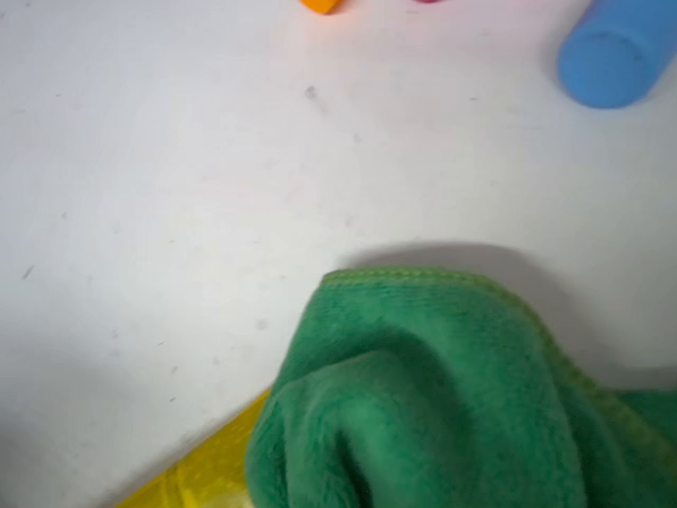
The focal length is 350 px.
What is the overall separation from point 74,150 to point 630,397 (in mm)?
250

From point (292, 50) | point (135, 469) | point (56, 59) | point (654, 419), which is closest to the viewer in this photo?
point (654, 419)

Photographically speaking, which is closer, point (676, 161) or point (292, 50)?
point (676, 161)

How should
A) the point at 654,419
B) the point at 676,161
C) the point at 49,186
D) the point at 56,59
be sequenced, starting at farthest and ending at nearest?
the point at 56,59, the point at 49,186, the point at 676,161, the point at 654,419

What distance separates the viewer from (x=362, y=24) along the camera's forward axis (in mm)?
155

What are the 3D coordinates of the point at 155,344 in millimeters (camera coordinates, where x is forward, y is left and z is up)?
(141, 73, -34)

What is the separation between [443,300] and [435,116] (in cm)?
7.2

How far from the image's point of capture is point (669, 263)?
0.101 meters

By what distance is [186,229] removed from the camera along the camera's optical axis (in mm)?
152

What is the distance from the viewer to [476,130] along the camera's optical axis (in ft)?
0.419

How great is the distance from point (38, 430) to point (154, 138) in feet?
0.424

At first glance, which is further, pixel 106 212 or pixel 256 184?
pixel 106 212

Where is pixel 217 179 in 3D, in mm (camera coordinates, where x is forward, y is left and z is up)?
(155, 52, 29)

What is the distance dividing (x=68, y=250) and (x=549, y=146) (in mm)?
207

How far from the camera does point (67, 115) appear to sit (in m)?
0.197

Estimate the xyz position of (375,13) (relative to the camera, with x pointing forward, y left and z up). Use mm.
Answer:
(155, -16, 94)

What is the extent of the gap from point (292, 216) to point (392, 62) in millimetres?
70

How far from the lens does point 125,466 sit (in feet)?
0.426

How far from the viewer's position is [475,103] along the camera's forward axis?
13.1 cm

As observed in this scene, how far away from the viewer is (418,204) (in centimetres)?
12.6

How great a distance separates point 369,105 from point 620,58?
0.258ft

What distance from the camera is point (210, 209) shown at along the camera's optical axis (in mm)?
151

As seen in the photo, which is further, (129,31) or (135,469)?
(129,31)
